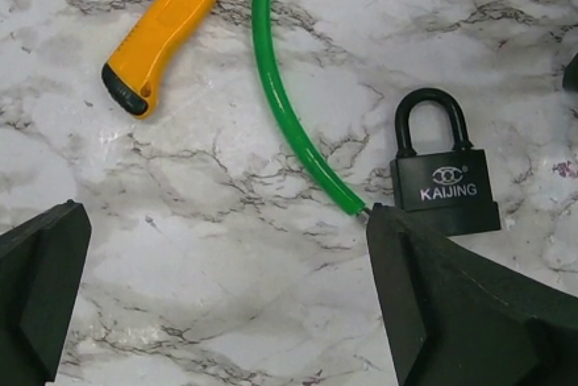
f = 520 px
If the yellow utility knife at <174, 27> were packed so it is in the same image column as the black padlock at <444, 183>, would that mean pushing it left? no
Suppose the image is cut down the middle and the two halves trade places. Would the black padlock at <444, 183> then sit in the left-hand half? yes
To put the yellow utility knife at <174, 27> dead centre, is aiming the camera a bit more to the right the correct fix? no
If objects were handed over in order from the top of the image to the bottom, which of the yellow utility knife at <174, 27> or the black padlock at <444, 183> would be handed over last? the black padlock
